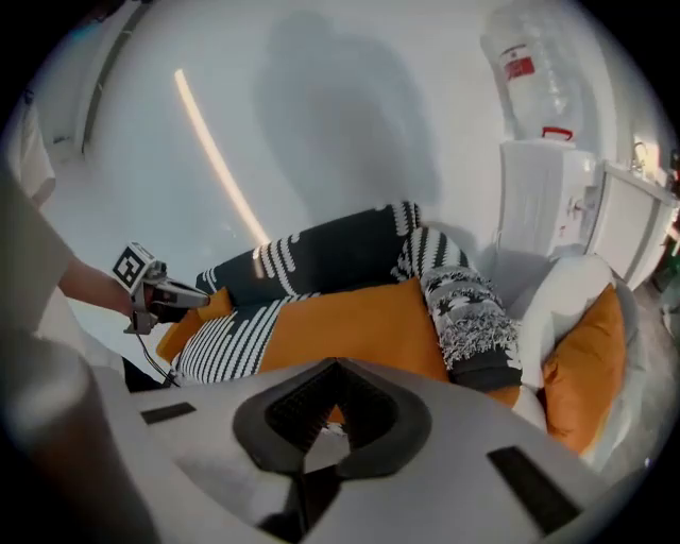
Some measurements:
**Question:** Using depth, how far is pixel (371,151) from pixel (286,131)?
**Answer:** 33.4 cm

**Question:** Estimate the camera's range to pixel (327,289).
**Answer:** 78.7 cm

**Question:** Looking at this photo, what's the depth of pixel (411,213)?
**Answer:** 57.8 cm

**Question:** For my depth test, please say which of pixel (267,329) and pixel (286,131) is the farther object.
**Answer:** pixel (267,329)

